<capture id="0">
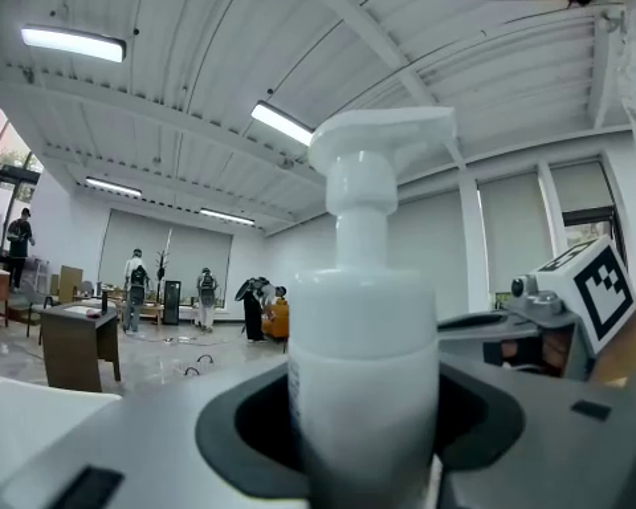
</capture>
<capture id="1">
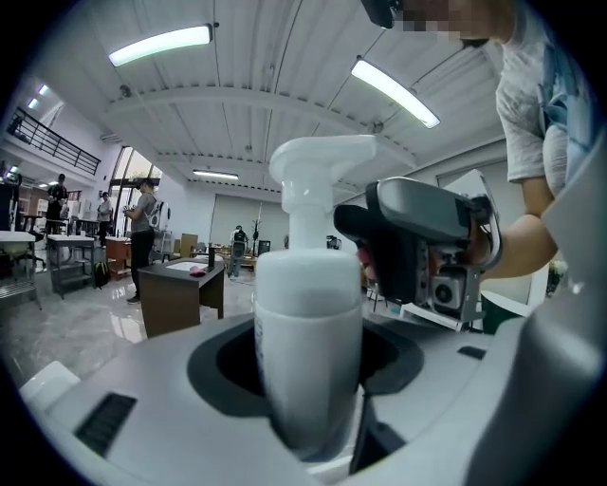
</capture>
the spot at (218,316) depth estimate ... 1.43 m
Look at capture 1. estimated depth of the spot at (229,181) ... 4.27 m
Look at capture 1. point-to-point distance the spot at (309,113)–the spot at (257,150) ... 1.60 m
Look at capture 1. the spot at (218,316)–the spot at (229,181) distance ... 4.30 m
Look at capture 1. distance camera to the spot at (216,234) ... 4.40 m
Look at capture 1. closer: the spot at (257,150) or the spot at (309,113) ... the spot at (309,113)
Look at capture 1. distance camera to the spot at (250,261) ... 4.27 m
